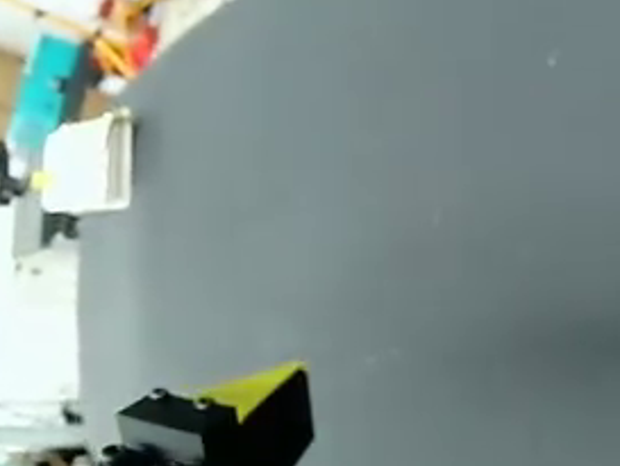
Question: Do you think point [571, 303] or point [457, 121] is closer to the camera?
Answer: Point [571, 303].

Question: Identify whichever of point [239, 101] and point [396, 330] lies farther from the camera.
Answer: Point [239, 101].

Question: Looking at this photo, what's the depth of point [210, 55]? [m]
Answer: 0.586 m.

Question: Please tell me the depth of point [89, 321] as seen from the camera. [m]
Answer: 0.831 m.

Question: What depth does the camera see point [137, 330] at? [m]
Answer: 0.637 m.

